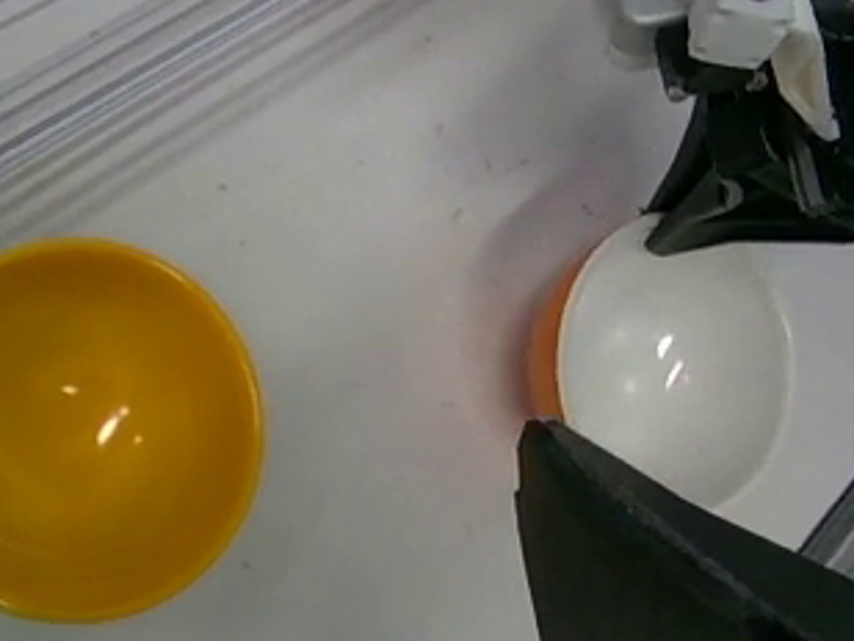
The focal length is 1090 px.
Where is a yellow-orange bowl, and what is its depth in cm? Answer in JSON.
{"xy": [81, 429], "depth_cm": 35.1}
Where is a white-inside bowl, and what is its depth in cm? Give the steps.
Pixel: (678, 366)
Opposite edges: (555, 286), (786, 411)
Size in the image = √((786 - 555)² + (411 - 286)²) = 263 px
Actual size ≈ 10.8 cm
Depth = focal length × actual size / size in the image = 1090 × 10.8 / 263 = 44.8 cm
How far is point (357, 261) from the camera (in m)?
0.434
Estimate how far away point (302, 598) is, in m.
0.396
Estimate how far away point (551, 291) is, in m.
0.458
